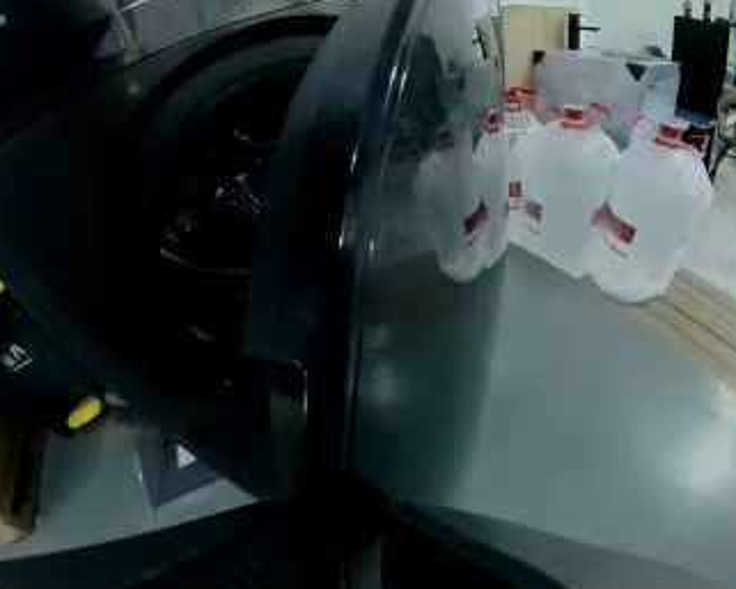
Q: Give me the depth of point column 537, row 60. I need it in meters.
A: 1.366
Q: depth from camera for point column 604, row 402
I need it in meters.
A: 0.673
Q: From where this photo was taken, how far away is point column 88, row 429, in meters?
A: 0.835
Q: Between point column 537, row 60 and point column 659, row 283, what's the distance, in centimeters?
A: 112.9
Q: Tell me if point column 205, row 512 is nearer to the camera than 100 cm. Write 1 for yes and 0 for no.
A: 1
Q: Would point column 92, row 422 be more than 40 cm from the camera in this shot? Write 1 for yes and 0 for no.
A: 1
